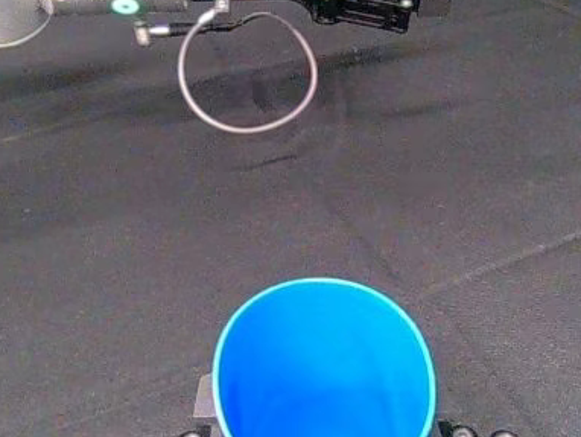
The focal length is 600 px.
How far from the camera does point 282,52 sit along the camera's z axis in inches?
20.42

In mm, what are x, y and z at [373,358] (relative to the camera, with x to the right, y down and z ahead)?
(25, 42, 180)

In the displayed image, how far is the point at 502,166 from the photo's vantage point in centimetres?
36.0

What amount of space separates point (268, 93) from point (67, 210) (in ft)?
0.587

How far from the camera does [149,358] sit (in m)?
0.271

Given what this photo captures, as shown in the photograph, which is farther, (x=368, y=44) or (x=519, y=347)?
(x=368, y=44)

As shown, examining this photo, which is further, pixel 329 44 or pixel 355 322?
pixel 329 44

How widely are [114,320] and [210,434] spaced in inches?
5.81

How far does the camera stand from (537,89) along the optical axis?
1.410 feet

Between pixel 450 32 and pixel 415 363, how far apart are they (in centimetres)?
41.9

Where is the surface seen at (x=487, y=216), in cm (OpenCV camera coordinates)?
(10.7, -0.1, 32.5)

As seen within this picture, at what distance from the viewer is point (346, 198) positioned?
350 mm

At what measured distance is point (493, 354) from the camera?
25.6cm

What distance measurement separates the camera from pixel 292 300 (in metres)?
0.176

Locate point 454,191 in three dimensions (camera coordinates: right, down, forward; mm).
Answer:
(94, -16, 346)

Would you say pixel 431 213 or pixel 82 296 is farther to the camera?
pixel 431 213

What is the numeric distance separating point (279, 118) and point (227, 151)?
5.2cm

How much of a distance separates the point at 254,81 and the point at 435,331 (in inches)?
11.09

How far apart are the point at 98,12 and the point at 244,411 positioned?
10.31 inches

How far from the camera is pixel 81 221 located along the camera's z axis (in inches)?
14.02

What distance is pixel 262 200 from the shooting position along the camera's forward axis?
1.169 feet

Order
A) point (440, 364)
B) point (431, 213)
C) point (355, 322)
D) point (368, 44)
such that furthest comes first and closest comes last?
point (368, 44) → point (431, 213) → point (440, 364) → point (355, 322)

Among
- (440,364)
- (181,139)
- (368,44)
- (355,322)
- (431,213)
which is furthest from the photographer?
(368,44)
